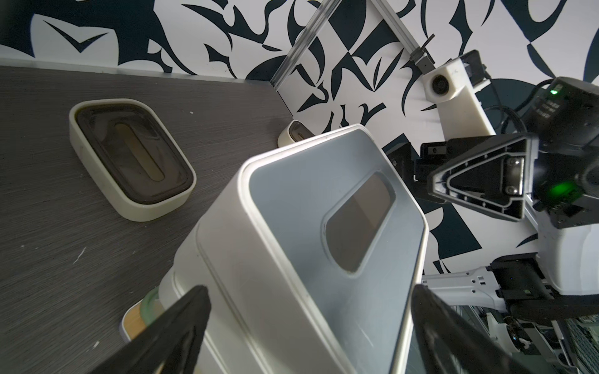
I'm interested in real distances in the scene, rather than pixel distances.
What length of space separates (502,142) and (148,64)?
71.4 centimetres

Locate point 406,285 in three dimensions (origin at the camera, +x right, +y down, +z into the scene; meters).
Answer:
(0.067, 0.066, 0.140)

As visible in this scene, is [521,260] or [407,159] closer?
[407,159]

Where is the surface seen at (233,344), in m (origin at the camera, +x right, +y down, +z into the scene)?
(-0.043, 0.093, 0.126)

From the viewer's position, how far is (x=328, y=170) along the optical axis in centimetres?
13.9

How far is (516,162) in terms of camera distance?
6.64 inches

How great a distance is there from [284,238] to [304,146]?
62 mm

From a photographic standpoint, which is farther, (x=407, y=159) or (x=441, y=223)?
(x=441, y=223)

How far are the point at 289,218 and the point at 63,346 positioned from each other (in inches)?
14.91

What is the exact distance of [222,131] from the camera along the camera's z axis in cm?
58.9

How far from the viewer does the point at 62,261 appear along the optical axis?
0.29 m

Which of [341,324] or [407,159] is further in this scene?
[407,159]

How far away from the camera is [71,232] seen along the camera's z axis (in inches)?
12.14

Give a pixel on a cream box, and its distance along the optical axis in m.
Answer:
[130, 158], 0.344 m

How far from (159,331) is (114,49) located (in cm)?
62.9

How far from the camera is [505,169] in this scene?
17.4 centimetres

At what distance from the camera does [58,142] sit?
346 mm

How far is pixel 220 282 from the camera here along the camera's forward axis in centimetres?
11.7
